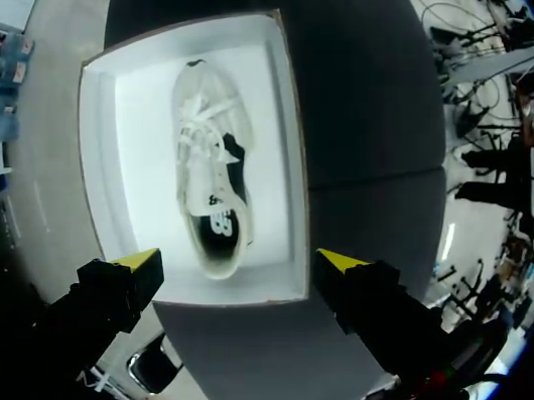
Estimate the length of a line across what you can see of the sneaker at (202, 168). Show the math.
Physical size ~ 8.4 cm
Edges: (177, 170), (243, 167)
Size in pixels = sqrt((243 - 177)**2 + (170 - 167)**2) = 66 px
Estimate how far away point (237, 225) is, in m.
0.297
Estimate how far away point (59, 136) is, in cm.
34.6
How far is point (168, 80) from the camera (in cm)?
31.4
